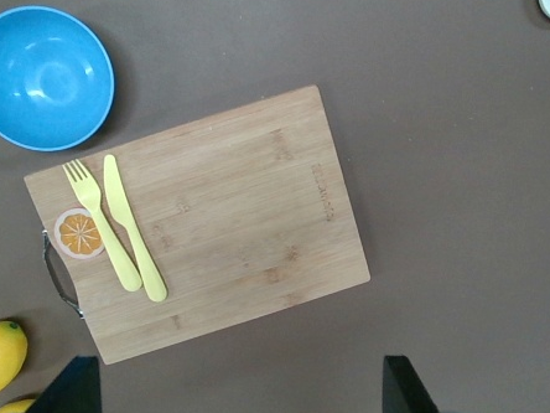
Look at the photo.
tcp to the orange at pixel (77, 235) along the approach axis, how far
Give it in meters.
Still 0.355 meters.
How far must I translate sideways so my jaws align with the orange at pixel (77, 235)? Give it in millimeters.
203 millimeters left.
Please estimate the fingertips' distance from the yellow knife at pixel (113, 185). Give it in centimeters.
The gap is 39.0 centimeters.
